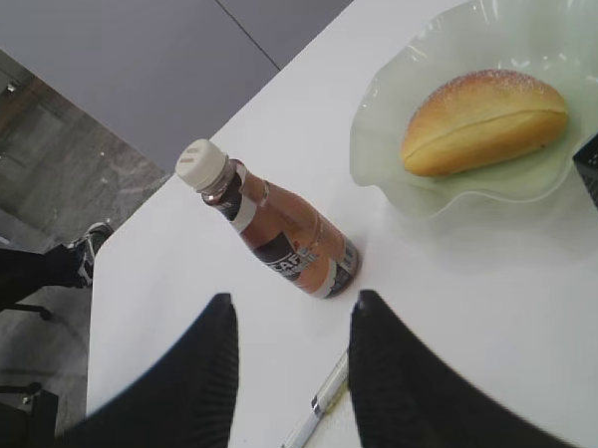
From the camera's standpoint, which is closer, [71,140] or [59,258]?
[59,258]

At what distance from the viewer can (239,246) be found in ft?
1.722

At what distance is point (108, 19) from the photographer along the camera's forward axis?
102.2 centimetres

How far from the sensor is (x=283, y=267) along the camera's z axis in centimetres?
36.5

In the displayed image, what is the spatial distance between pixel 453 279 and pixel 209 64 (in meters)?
0.947

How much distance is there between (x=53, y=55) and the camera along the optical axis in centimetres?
104.3

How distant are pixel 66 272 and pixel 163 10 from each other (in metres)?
1.630

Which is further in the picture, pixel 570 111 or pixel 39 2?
pixel 39 2

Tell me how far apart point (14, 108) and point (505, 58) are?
538.9 centimetres

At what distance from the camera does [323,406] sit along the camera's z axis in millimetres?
349

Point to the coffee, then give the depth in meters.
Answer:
(273, 232), 0.346 meters

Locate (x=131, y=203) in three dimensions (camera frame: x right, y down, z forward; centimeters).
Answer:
(-97.1, -11.9, 282.3)

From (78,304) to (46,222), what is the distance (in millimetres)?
1422

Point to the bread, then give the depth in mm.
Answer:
(485, 119), 323 mm

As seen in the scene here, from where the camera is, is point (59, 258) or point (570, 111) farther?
point (59, 258)

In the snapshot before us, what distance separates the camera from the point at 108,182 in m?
3.260

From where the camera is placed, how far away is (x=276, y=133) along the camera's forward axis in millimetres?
605

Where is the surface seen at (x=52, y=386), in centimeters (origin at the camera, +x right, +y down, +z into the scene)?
(-111.6, 73.6, 225.6)

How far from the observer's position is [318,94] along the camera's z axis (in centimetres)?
59.4
